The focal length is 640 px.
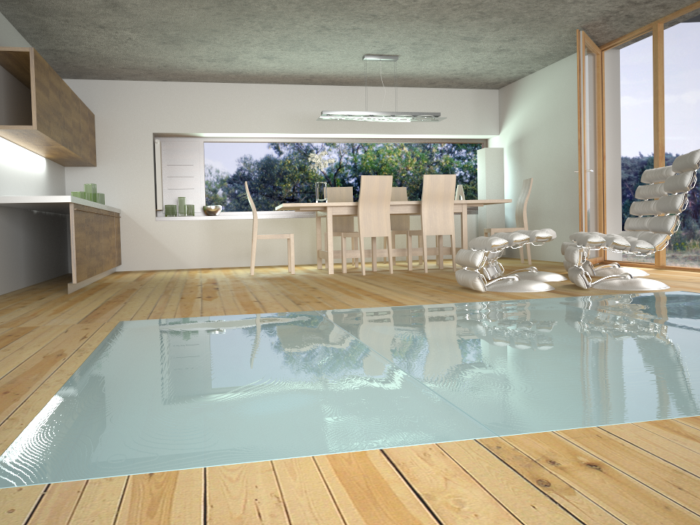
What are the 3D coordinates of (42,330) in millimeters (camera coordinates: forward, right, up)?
(3326, -1585, -350)

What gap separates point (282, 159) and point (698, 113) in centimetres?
527

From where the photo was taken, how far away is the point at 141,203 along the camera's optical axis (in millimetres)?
8321

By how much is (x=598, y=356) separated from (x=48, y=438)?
1809mm

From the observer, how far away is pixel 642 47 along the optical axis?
19453 mm

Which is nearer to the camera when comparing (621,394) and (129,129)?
(621,394)

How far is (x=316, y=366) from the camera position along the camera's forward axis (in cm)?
230

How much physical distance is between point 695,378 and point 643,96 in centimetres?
1995

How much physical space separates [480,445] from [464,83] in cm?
814

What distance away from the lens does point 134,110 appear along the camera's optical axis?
27.1 ft

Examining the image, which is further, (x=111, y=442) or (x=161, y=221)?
(x=161, y=221)

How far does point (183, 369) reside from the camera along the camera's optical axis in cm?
231

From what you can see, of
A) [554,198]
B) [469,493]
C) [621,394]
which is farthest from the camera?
[554,198]

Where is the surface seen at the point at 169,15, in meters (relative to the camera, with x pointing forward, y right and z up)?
(5.78, -1.63, 2.24)

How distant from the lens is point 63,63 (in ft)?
24.0

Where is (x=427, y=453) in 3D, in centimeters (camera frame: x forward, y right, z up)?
(140, 17, -41)

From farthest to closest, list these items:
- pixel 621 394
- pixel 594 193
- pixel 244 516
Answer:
pixel 594 193 → pixel 621 394 → pixel 244 516

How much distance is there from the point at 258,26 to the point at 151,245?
3465 millimetres

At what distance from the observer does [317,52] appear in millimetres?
7140

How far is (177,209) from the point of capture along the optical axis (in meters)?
8.79

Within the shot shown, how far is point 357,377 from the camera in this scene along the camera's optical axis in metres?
2.12

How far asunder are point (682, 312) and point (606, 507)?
2.64 meters

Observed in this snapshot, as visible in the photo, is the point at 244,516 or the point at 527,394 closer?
the point at 244,516
